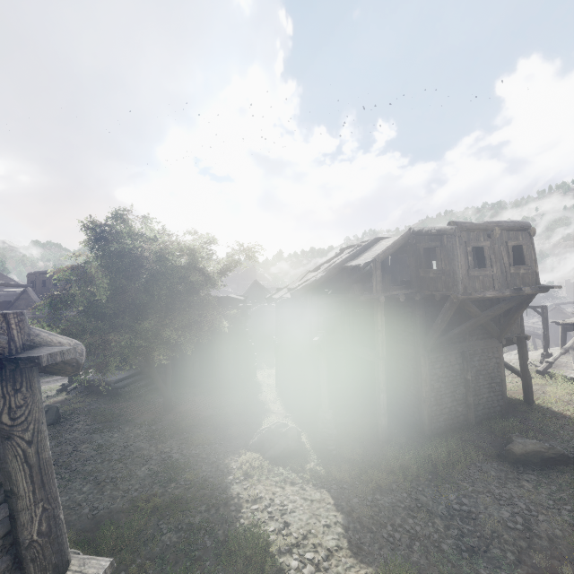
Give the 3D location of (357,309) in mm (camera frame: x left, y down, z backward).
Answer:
(-3825, 1243, -15594)

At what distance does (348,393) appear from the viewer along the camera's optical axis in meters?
17.5

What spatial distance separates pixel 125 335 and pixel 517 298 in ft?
58.3

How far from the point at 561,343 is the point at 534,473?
19.0 meters

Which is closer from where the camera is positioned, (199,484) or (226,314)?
(199,484)

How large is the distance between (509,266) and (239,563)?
565 inches

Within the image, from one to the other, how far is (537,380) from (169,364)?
2366 cm

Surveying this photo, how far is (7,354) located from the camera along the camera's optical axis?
3.33 m

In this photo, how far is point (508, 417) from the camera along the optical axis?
14.7 meters

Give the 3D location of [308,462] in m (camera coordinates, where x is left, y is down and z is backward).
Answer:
(-0.89, 7.14, -11.69)

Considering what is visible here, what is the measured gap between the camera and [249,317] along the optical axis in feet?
79.0

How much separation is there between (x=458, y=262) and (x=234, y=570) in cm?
1239

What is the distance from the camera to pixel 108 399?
61.2 feet

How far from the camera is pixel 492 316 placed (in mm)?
13242

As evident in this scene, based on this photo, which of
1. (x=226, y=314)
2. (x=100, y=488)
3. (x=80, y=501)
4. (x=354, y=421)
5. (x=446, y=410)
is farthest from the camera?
(x=226, y=314)

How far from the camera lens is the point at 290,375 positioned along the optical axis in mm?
16625

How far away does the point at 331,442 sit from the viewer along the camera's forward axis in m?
12.3

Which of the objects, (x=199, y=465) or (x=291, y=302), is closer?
(x=199, y=465)

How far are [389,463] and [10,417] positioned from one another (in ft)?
38.8

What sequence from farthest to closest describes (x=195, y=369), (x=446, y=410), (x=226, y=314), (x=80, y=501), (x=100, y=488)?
(x=195, y=369)
(x=226, y=314)
(x=446, y=410)
(x=100, y=488)
(x=80, y=501)

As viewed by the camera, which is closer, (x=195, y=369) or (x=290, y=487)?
(x=290, y=487)

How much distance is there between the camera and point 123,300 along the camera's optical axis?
1467 centimetres

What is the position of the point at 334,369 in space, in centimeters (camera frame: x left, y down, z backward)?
(-342, 584, -2044)
